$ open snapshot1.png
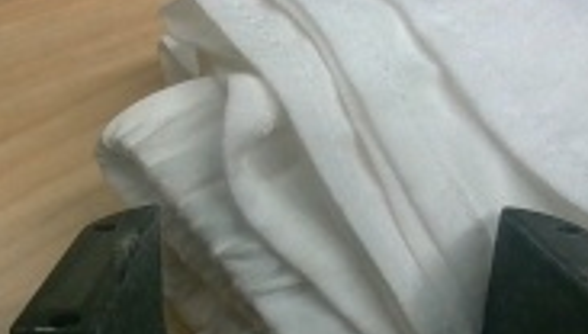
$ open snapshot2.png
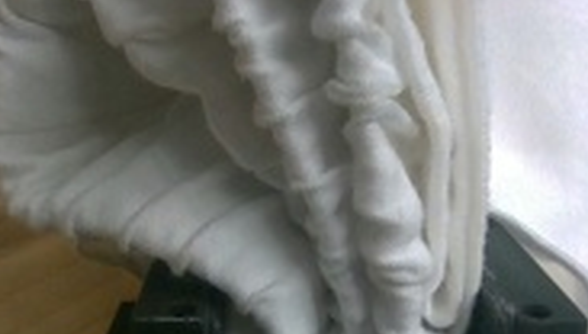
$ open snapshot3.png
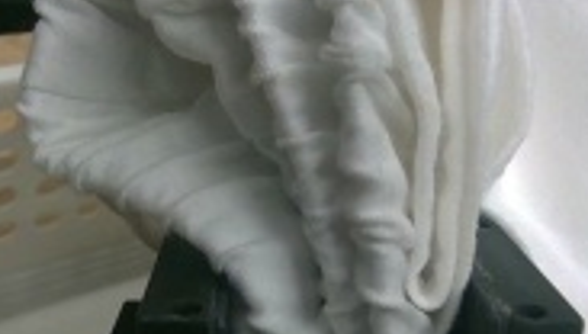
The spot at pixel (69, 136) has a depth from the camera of 106 mm.
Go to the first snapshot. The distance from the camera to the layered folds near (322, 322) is 99 mm.
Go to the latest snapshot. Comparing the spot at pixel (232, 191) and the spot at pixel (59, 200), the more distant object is the spot at pixel (59, 200).
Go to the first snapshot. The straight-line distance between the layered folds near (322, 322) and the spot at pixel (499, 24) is 84 mm.
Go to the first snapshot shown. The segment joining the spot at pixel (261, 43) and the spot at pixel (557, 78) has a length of 63 mm.
